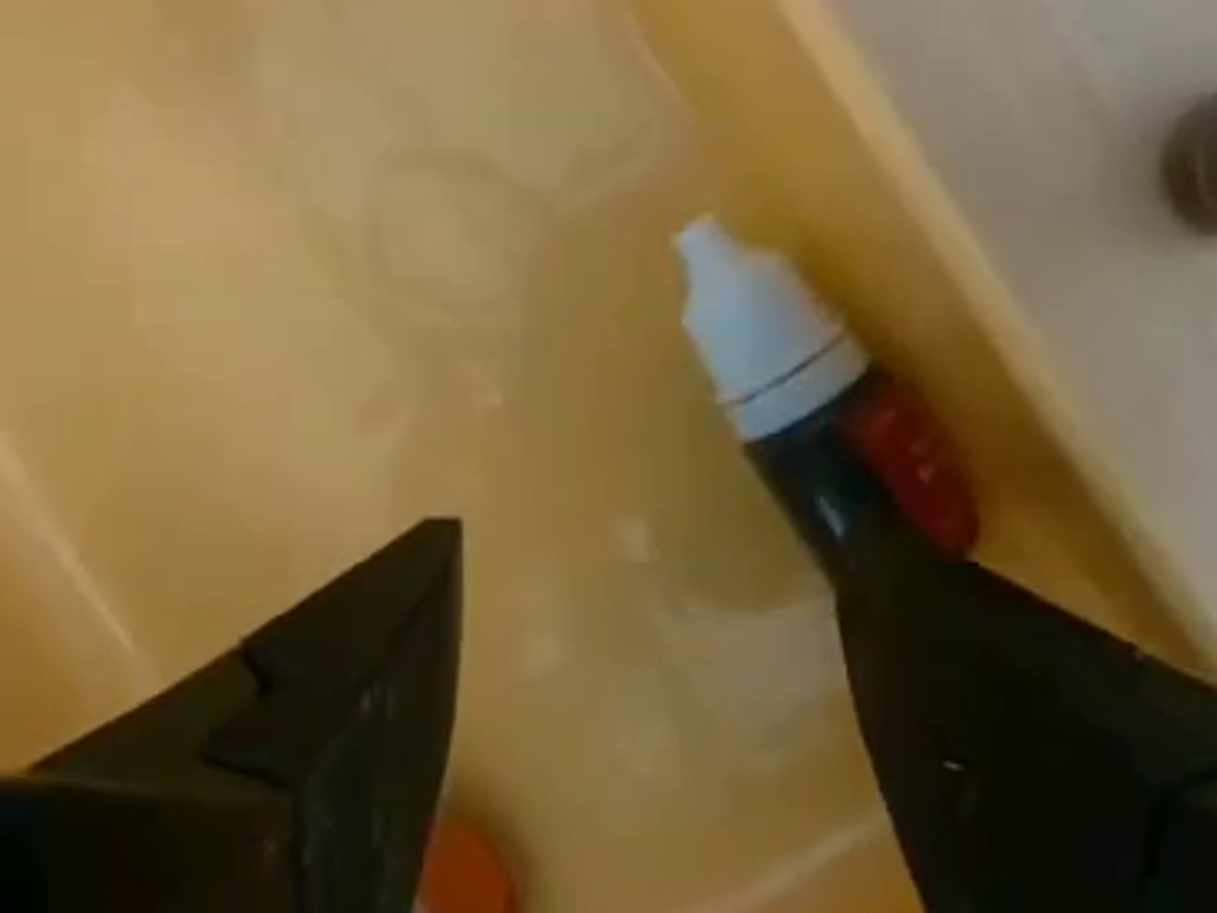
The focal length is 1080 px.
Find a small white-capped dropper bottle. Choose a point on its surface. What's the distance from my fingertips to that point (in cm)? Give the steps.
Where the fingertips would meet: at (665, 563), depth ≈ 11.0 cm
Small white-capped dropper bottle: at (785, 415), depth ≈ 12.1 cm
Forward = object depth - fingertip depth = 12.1 - 11.0 = 1.1 cm
Right of the fingertips ≈ 1.5 cm
Down from the fingertips ≈ -1.5 cm
Distance = √(forward² + right² + down²) = √(1.1² + 1.5² + (-1.5)²) = 2.4 cm
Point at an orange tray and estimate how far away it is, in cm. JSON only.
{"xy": [64, 266], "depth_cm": 14.8}
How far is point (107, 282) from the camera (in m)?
0.15
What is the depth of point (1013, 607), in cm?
8.2
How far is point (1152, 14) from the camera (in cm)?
12.4
